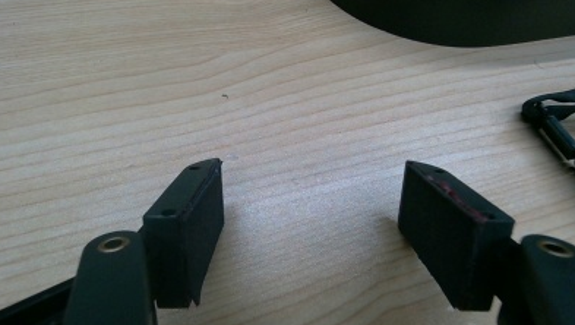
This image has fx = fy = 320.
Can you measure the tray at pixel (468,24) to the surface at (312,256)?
125 mm
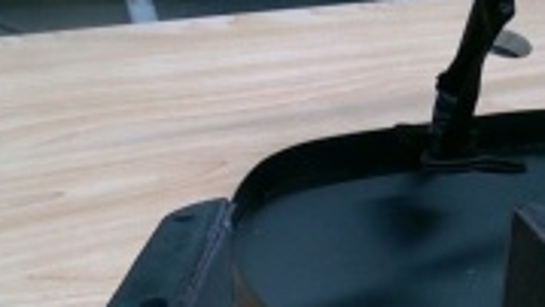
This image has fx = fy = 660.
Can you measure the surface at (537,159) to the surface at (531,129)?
21 mm
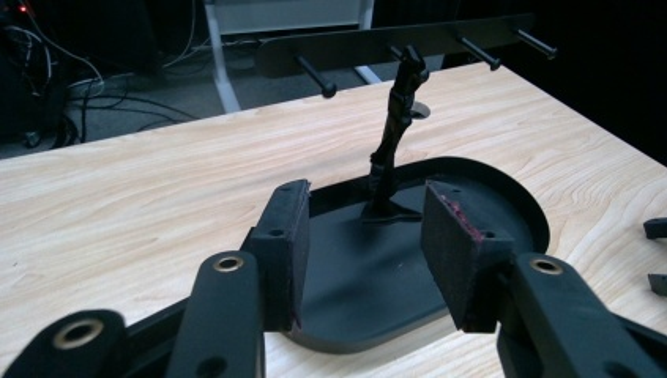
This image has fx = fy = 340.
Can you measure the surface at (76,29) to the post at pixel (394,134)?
1798 mm
